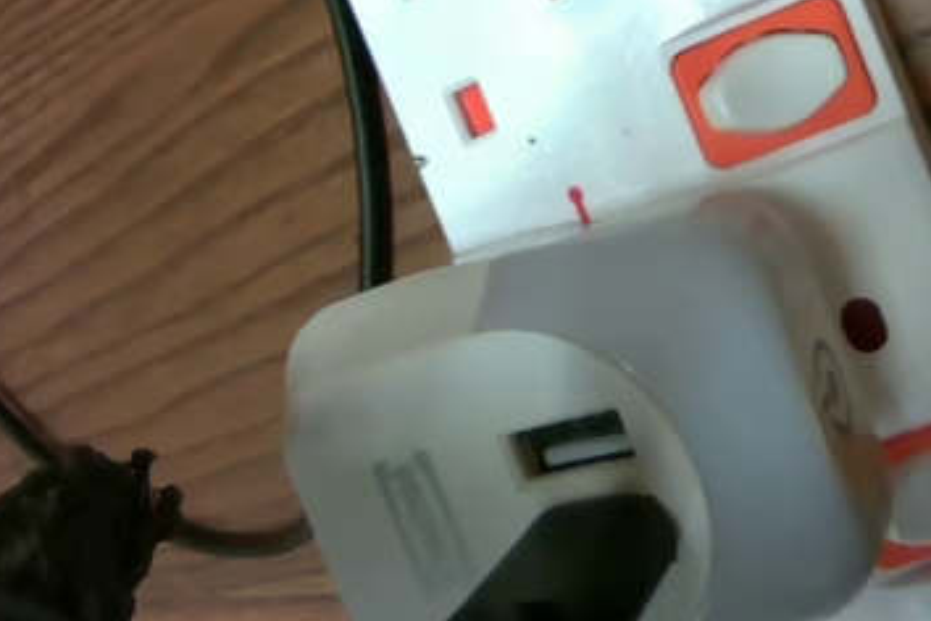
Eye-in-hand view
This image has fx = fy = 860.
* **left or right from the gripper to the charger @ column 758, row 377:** right
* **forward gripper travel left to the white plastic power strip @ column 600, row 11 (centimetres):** 3.6
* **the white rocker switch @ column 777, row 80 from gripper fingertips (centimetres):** 5.5
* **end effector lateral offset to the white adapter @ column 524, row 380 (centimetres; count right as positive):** -0.4
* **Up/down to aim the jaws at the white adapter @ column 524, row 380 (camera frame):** up
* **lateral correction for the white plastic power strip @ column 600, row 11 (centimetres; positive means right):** 0.4
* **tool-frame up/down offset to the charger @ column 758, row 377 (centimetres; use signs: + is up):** 2.3
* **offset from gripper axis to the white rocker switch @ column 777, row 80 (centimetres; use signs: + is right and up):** 2.5, 4.0
